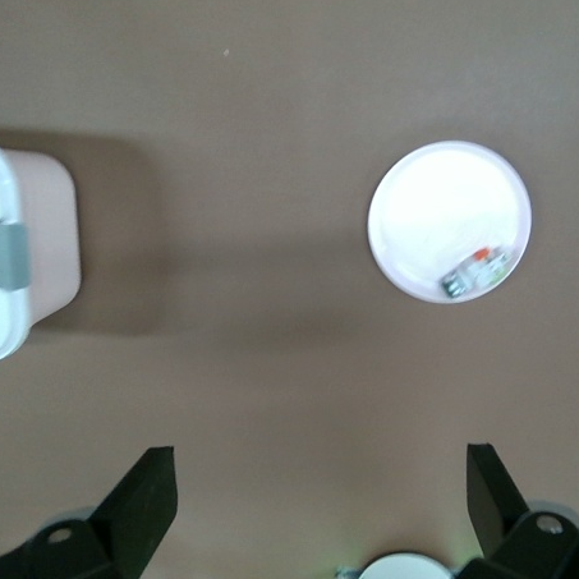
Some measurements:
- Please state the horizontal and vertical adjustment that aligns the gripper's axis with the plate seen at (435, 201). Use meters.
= right by 0.109, up by 0.096
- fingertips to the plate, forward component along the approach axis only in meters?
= 0.426
